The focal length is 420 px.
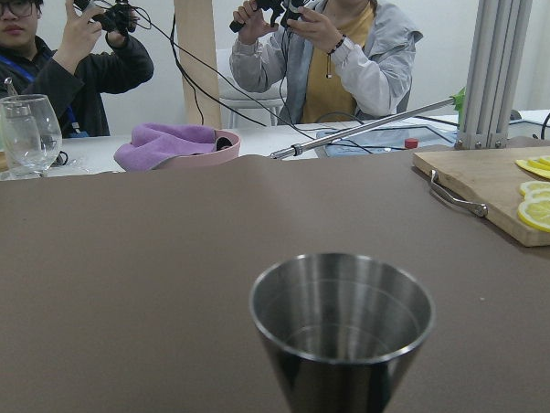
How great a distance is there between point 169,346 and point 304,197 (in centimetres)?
26.2

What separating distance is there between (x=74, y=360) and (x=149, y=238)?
0.514 ft

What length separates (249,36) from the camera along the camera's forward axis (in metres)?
1.231

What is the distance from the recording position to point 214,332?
0.273 m

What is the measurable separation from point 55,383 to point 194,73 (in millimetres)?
980

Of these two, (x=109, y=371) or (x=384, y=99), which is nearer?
(x=109, y=371)

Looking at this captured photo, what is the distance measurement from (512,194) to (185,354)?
0.360 meters

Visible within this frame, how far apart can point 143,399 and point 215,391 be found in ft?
0.123

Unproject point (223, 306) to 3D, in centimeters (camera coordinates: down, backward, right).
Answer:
(7.1, -29.9, -3.6)

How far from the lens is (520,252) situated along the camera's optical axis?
357 millimetres

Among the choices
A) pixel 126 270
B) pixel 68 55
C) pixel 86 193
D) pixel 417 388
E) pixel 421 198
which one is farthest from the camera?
pixel 68 55

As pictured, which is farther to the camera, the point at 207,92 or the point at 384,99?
the point at 384,99

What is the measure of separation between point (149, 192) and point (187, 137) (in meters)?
0.322

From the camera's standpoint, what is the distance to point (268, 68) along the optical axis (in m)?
1.374

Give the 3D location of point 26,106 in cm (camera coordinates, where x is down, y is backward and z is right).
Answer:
(-14.1, -60.3, -35.2)

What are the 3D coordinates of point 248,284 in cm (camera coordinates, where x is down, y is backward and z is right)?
(6.0, -32.4, -2.0)

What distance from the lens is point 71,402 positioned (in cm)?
22.4

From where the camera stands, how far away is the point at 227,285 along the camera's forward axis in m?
0.323

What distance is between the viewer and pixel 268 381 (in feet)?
0.768

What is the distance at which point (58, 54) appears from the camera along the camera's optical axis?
110.9 centimetres

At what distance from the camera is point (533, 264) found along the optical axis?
0.340m

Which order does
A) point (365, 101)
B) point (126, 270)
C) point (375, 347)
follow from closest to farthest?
point (375, 347)
point (126, 270)
point (365, 101)

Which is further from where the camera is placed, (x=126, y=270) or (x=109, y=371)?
(x=126, y=270)
